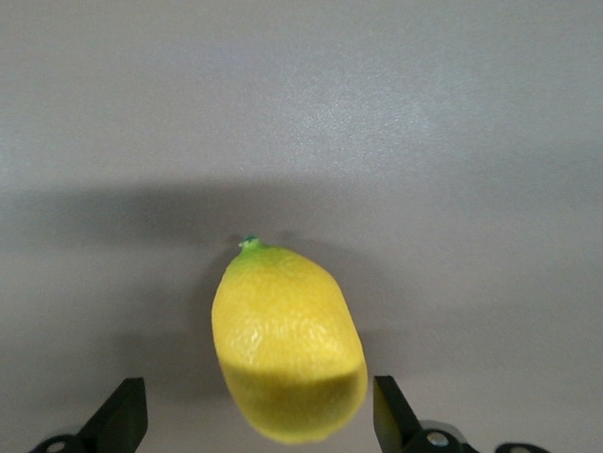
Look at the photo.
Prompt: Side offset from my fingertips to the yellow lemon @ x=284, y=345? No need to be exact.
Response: right 1 cm

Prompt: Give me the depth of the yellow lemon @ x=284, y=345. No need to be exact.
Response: about 14 cm

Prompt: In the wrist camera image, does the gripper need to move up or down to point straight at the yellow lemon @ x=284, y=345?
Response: up

